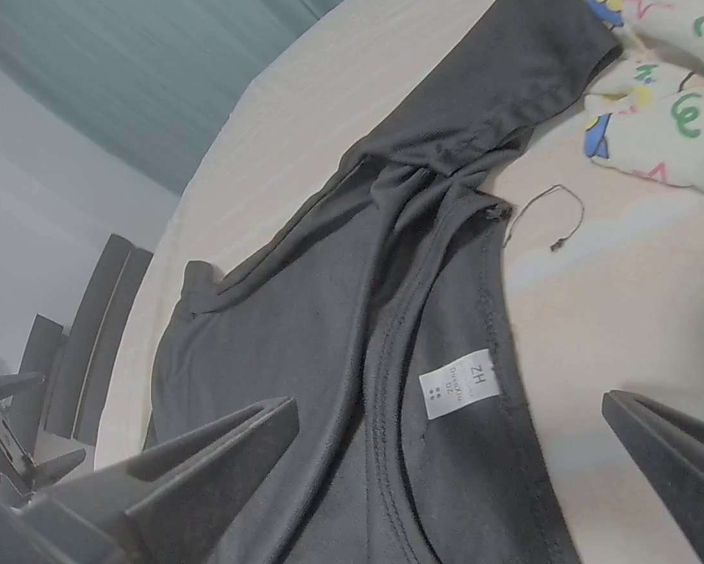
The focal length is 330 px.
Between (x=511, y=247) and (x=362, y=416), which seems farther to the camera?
(x=362, y=416)

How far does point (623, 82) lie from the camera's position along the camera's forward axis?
0.094 m

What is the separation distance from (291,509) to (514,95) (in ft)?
0.831

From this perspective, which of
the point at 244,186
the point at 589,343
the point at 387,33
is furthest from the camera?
the point at 244,186

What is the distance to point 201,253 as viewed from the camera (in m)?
0.495

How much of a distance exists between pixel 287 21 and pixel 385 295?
1.598m

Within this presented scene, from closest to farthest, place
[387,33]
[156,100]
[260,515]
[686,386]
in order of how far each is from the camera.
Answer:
1. [686,386]
2. [260,515]
3. [387,33]
4. [156,100]

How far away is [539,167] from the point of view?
138 millimetres

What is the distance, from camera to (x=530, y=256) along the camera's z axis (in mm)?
128

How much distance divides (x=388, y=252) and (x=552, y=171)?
94 mm

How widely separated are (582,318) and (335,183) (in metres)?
0.189

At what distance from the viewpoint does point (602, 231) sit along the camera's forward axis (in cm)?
10.6

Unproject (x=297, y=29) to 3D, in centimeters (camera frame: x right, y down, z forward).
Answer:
(-30.9, -110.6, 126.4)

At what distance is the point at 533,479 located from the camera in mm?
92

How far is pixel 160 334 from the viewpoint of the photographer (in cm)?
49.9

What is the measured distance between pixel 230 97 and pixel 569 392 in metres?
1.965

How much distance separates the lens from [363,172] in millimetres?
219

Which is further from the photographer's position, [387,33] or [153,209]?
[153,209]

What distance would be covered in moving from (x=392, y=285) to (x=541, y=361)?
85 mm

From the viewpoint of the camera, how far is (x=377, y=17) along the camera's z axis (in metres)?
0.474

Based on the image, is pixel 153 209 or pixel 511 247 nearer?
pixel 511 247

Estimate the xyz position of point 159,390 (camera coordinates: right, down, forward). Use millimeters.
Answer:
(-232, 130, 378)

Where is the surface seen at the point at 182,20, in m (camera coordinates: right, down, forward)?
(-0.882, -1.155, 1.240)
